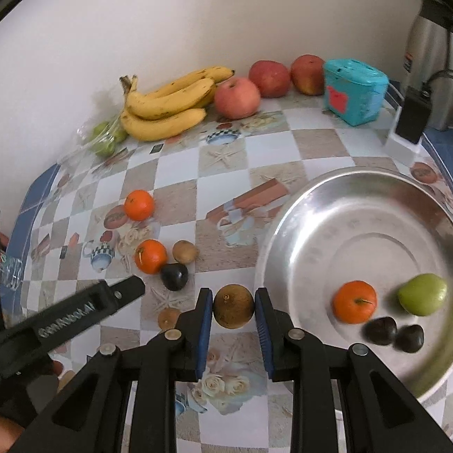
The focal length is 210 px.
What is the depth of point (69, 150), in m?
0.375
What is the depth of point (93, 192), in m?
0.316
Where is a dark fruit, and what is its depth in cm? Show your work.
Position in the image: (174, 276)
Edges: (174, 262), (174, 291)
Size in pixels = 291 - 262 = 29 px
Real size ≈ 2.8 cm
Depth = focal length × real size / size in pixels = 210 × 2.8 / 29 = 20.3 cm
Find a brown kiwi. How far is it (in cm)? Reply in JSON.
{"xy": [234, 311], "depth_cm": 11.0}
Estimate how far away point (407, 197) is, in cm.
16.5
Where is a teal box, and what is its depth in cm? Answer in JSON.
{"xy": [354, 92], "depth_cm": 19.2}
